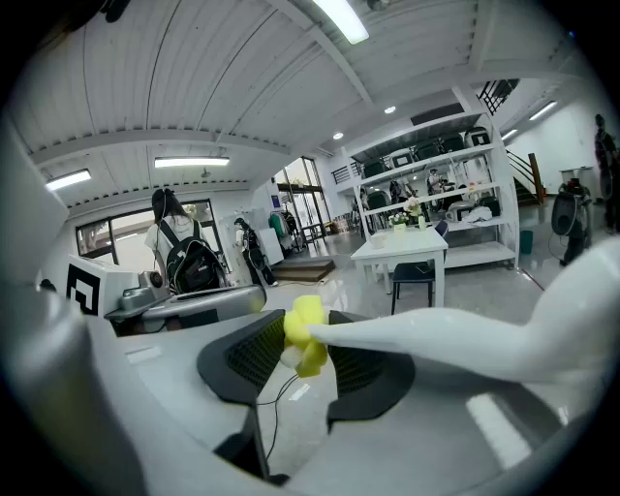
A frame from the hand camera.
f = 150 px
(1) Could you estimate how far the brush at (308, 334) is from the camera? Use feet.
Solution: 0.3 ft.
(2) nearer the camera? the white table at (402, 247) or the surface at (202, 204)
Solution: The white table at (402, 247).
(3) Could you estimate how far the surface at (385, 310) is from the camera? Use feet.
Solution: 4.6 ft.
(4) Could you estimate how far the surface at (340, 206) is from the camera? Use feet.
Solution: 22.5 ft.
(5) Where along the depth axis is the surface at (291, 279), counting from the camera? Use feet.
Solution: 10.2 ft.
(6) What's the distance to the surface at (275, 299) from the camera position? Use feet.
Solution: 7.8 ft.
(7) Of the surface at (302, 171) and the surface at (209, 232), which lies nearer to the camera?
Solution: The surface at (209, 232).
